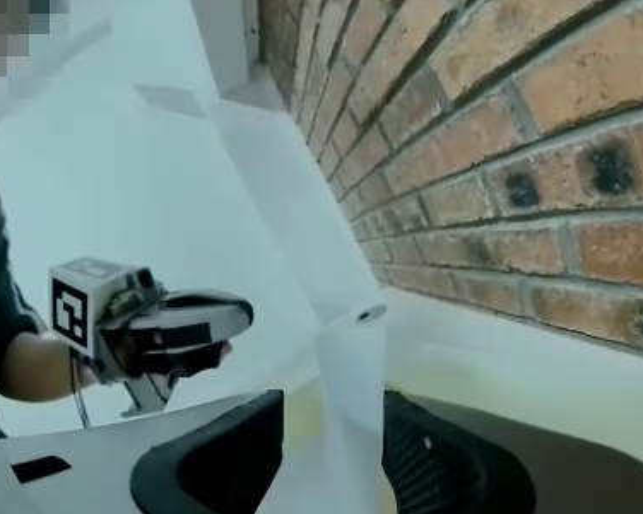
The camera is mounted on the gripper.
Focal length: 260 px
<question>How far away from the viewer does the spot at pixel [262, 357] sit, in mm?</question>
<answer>713 mm</answer>
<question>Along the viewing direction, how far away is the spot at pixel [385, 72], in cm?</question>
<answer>26.1 cm</answer>
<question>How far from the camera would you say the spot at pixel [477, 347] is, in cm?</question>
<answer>25.8 cm</answer>
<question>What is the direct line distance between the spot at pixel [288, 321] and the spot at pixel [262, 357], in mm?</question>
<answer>133 mm</answer>
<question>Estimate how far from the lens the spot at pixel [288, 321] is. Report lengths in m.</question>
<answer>0.720 m</answer>
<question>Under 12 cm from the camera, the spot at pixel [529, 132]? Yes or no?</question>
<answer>no</answer>
